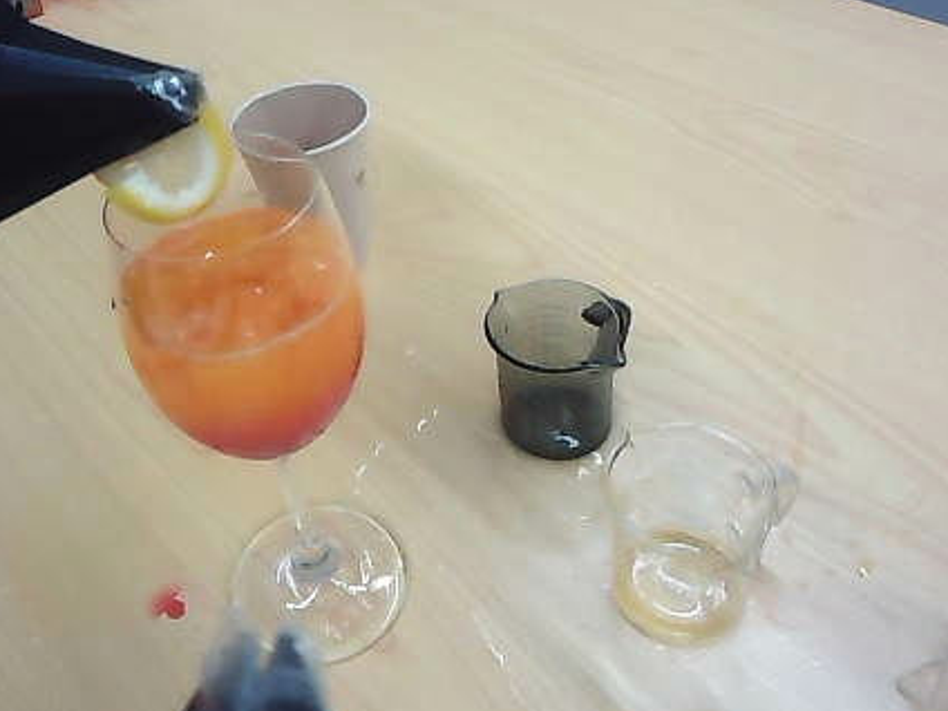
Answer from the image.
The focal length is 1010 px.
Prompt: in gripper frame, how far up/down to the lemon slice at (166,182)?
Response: down: 6.4 cm

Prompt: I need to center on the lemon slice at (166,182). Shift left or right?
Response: left

